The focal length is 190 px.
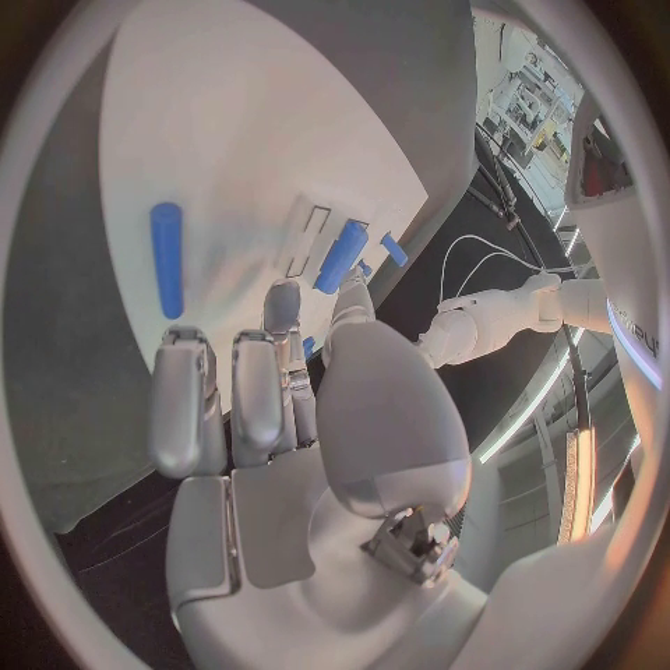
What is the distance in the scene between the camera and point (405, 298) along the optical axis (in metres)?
0.737

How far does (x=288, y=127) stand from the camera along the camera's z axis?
7.4 cm

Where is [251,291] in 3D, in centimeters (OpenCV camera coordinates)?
(-6.3, -2.9, 14.8)

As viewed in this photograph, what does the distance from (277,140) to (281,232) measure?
0.181 feet

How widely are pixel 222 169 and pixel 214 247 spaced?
0.038 m

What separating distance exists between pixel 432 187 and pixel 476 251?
0.468 m

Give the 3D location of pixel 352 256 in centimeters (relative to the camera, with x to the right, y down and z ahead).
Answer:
(2.2, -5.6, 16.2)

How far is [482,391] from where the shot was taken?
821 mm

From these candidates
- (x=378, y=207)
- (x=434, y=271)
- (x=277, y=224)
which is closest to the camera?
(x=277, y=224)

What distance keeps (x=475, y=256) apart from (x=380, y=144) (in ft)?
2.207

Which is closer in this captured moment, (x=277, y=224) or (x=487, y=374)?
(x=277, y=224)

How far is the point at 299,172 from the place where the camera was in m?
0.100

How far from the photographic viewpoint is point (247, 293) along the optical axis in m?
0.146

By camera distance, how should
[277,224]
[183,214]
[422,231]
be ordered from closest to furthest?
[183,214] < [277,224] < [422,231]

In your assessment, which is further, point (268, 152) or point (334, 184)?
point (334, 184)

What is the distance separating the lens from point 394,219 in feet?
0.807

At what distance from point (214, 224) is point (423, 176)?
0.902 ft

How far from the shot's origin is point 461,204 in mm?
540

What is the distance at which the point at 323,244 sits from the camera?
0.511ft

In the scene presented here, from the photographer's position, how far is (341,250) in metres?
0.156

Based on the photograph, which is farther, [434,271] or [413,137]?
[434,271]

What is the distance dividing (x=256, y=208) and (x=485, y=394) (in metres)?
1.211

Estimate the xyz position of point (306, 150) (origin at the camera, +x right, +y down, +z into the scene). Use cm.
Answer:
(-1.3, -8.7, 9.1)
